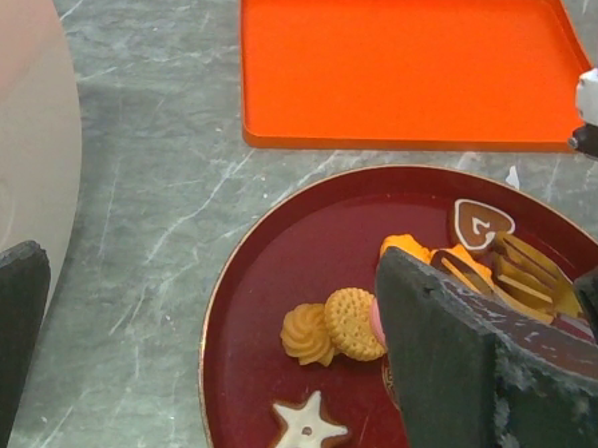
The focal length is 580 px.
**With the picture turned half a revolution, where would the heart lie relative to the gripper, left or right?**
left

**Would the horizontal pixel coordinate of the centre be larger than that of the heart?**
no

